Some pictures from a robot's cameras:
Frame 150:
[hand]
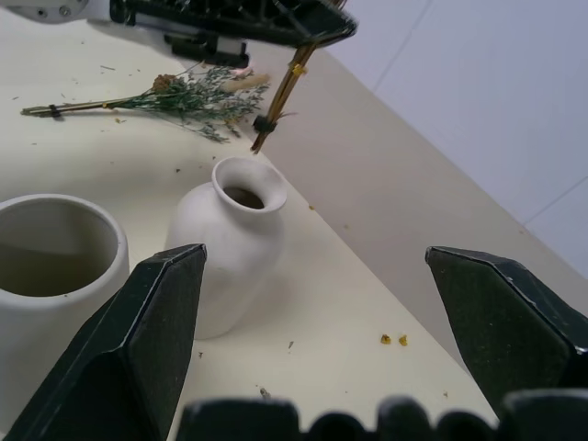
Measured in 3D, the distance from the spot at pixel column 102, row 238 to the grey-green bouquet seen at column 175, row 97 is 315 millimeters.
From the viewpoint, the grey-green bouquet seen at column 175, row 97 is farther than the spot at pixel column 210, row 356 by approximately 156 millimeters.
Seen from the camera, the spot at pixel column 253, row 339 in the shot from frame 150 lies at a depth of 307 millimeters.
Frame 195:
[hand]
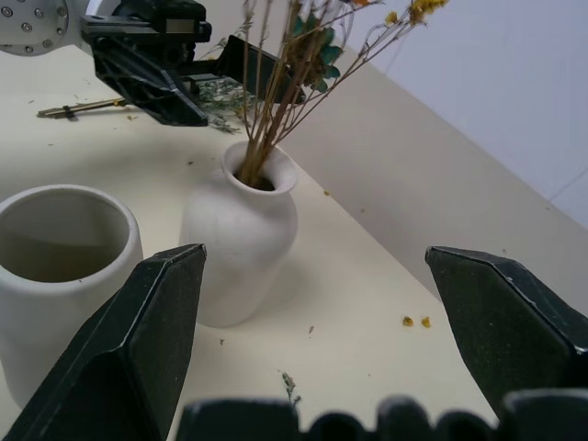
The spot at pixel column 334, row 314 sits 339 millimeters from the camera.
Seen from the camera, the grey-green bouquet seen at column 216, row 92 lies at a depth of 480 millimeters.
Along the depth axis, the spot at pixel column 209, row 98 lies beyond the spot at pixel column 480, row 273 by 395 millimeters.
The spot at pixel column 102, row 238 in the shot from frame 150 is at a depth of 171 millimeters.
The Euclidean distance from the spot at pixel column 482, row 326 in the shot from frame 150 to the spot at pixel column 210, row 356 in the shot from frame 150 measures 244 millimeters.
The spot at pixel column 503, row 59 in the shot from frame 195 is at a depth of 560 millimeters.
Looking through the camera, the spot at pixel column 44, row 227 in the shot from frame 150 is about 165 millimeters away.
